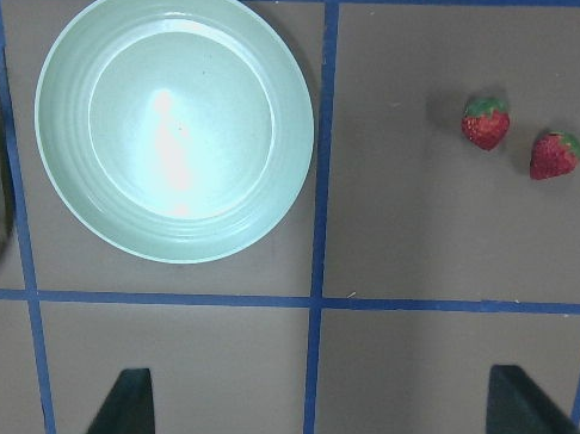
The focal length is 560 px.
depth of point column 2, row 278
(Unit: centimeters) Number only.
46.0
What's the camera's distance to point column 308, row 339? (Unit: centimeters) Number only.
47.7
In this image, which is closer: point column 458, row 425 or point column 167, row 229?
point column 167, row 229
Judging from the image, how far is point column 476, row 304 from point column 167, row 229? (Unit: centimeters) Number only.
26.1
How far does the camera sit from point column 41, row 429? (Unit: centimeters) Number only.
50.7
